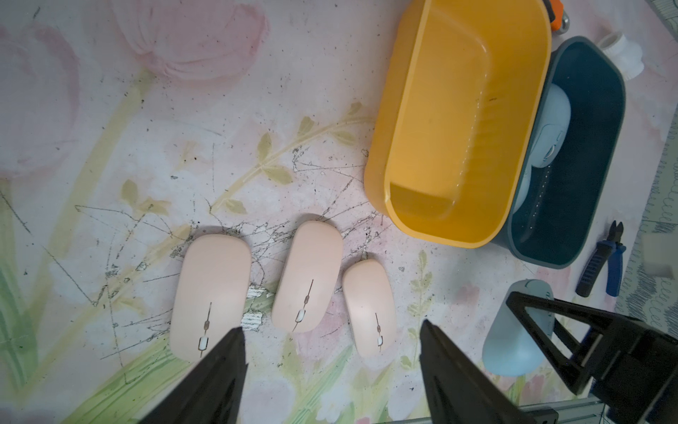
Q1. Robot, is the yellow bin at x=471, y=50 under 20 cm from your finger tips?
A1. no

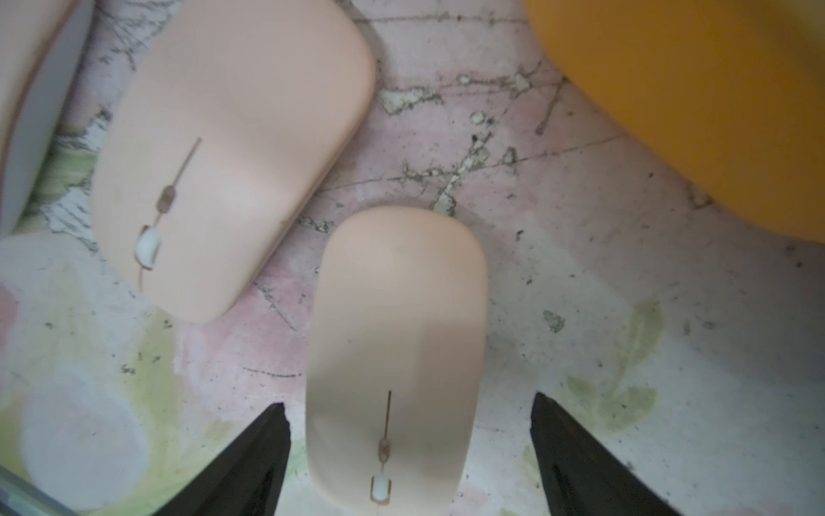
Q2. Robot, is the yellow bin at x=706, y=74 under 6 cm from your finger tips?
A2. no

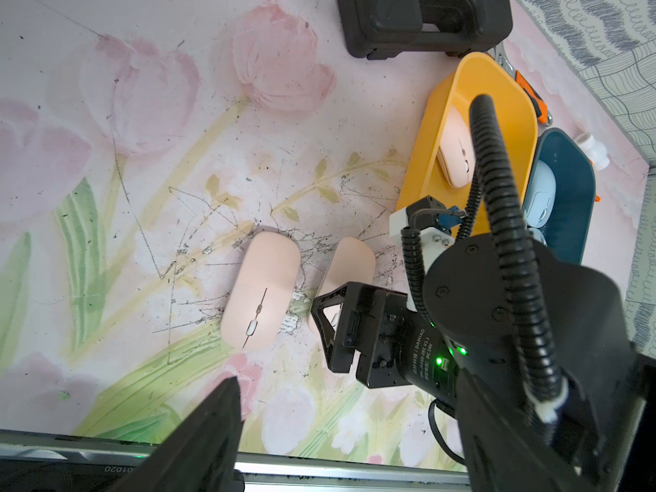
Q3. Robot, is the yellow bin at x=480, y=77 under 24 cm from your finger tips?
A3. no

